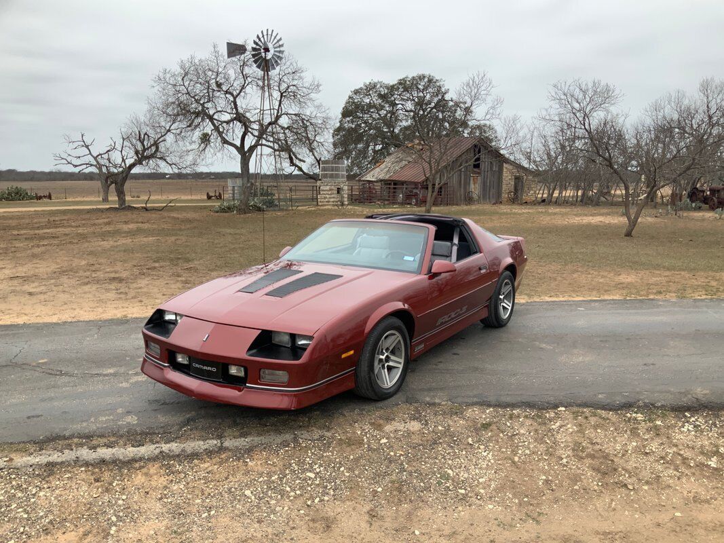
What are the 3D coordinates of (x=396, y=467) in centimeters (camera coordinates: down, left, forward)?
(113, -20, 308)

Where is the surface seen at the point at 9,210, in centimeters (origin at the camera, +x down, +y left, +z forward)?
(-422, 2421, 3694)

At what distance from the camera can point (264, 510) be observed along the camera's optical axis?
2699mm

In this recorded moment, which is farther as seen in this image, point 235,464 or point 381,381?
point 381,381

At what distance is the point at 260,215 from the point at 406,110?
26.6 m

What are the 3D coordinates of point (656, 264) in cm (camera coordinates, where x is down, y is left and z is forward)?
(-16, -656, 1198)

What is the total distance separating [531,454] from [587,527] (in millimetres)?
671

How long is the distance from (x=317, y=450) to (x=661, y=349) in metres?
3.76

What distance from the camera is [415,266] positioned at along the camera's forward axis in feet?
14.9

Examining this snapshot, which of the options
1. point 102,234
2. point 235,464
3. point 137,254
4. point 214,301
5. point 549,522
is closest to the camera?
point 549,522

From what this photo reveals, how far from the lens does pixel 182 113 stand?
30.0 m

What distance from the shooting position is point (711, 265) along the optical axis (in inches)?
466

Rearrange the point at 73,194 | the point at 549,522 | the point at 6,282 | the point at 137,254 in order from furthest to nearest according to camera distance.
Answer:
1. the point at 73,194
2. the point at 137,254
3. the point at 6,282
4. the point at 549,522

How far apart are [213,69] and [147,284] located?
24.1m

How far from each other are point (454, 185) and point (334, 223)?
35.7 metres

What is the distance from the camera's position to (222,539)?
2.48 m

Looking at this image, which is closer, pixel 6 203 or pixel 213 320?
pixel 213 320

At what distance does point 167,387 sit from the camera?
4223 mm

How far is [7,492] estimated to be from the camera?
2828 mm

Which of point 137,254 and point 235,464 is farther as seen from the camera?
point 137,254

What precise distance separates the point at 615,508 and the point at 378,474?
1228 millimetres

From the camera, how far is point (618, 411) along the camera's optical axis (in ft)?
12.5

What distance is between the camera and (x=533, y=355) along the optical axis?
504 cm
